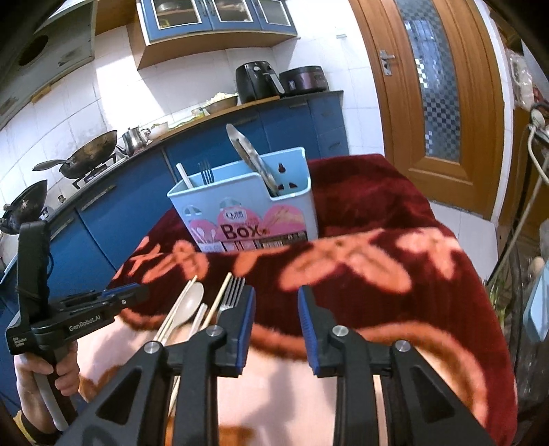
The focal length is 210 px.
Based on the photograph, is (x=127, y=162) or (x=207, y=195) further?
(x=127, y=162)

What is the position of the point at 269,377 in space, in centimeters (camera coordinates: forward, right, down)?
(14.3, -0.4, 11.2)

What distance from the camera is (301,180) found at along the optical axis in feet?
0.921

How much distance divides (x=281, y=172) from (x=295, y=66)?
1588 mm

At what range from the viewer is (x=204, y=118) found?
2.197 ft

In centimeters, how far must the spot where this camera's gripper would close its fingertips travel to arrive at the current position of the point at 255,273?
12.0

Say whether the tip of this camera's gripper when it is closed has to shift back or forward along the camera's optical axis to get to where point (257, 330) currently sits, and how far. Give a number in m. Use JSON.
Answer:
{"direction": "forward", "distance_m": 0.055}

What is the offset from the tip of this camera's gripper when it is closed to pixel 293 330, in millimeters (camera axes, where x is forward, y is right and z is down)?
(45, 15, 45)

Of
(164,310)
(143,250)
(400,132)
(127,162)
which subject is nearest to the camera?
(164,310)

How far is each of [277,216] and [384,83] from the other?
1353 millimetres

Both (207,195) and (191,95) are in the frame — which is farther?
(191,95)

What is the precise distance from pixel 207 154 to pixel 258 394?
0.809m

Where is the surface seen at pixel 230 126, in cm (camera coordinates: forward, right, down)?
(25.1, -6.0, -15.0)

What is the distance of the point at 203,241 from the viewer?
305 millimetres

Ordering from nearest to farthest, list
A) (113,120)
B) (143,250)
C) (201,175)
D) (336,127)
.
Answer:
(201,175)
(143,250)
(113,120)
(336,127)

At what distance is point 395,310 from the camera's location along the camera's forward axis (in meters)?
0.157

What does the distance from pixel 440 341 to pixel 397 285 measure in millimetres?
72

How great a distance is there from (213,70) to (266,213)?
1.406 meters

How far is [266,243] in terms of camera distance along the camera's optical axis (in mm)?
284

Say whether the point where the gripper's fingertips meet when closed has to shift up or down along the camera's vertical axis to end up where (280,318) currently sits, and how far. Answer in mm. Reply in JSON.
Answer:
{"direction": "down", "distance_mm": 39}

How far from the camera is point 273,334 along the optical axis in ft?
0.580

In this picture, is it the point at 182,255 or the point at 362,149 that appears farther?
the point at 362,149

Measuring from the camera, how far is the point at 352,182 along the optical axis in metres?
0.364

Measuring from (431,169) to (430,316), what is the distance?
54.83 inches

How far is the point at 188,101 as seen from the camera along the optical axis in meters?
1.023

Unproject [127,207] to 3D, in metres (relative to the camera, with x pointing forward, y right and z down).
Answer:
(0.599, -0.514, -0.109)

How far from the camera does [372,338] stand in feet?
0.478
